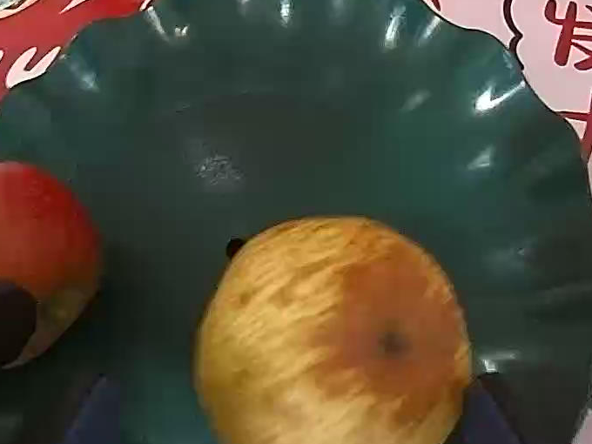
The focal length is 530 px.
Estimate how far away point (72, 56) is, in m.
0.21
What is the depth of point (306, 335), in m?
0.11
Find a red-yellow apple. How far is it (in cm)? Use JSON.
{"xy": [9, 222], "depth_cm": 13.5}
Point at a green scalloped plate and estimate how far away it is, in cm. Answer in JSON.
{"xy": [211, 116], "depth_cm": 20.3}
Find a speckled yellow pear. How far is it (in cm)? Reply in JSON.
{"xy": [333, 352], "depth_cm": 10.4}
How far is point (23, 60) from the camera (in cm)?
25.3
